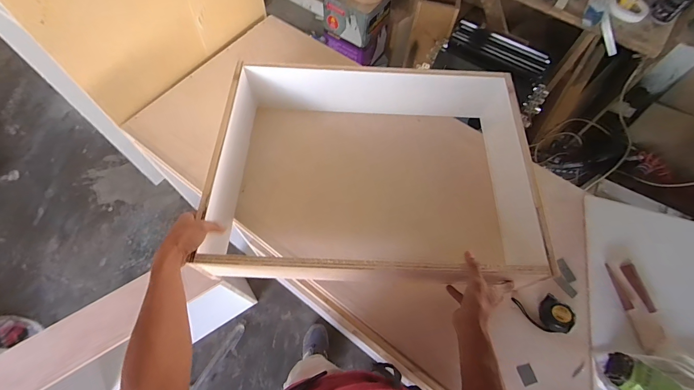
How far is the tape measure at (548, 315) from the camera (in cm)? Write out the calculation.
Opposite edges: (513, 297), (566, 333)
True size ≈ 13.3 cm
Size in pixels = sqrt((566 - 513)^2 + (333 - 297)^2) = 64 px
Focal length ≈ 330 px
Distance from the camera = focal length * true size / size in pixels = 330 * 13.3 / 64 = 68.6 cm
